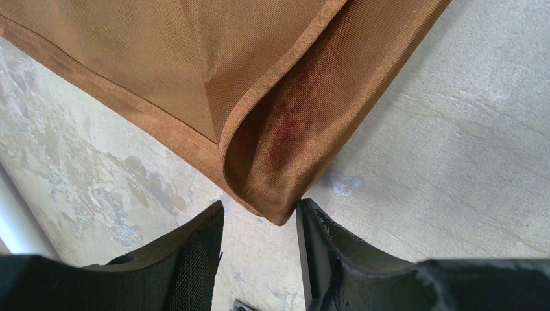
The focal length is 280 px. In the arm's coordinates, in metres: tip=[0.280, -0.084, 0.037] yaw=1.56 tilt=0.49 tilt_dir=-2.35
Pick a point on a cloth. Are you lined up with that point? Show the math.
Cloth: at (249, 79)
Going straight down, the gripper lands at: (264, 204)
Error right in the picture ~ -0.014 m
Error up in the picture ~ 0.062 m
Picture right, in the arm's axes = (cos(yaw), sin(yaw)) = (cos(1.56), sin(1.56)) = (0.011, 1.000)
Picture up, in the arm's axes = (-sin(yaw), cos(yaw)) = (-1.000, 0.011)
Move = error right * picture right + error up * picture up = -0.014 * (0.011, 1.000) + 0.062 * (-1.000, 0.011) = (-0.062, -0.013) m
New position = tip + move = (0.280, -0.084) + (-0.062, -0.013) = (0.218, -0.097) m
Distance to move = sqrt((-0.062)**2 + (-0.013)**2) = 0.063 m
Lined up (within 0.02 m)? 0.063 >= 0.02, so no
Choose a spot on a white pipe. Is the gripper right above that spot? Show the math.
White pipe: at (23, 236)
Going straight down, the gripper lands at: (264, 204)
Error right in the picture ~ -0.275 m
Error up in the picture ~ -0.119 m
Picture right, in the arm's axes = (cos(yaw), sin(yaw)) = (cos(1.56), sin(1.56)) = (0.011, 1.000)
Picture up, in the arm's axes = (-sin(yaw), cos(yaw)) = (-1.000, 0.011)
Move = error right * picture right + error up * picture up = -0.275 * (0.011, 1.000) + (-0.119) * (-1.000, 0.011) = (0.116, -0.276) m
New position = tip + move = (0.280, -0.084) + (0.116, -0.276) = (0.396, -0.360) m
Distance to move = sqrt(0.116**2 + (-0.276)**2) = 0.299 m
Lined up (within 0.02 m)? 0.299 >= 0.02, so no
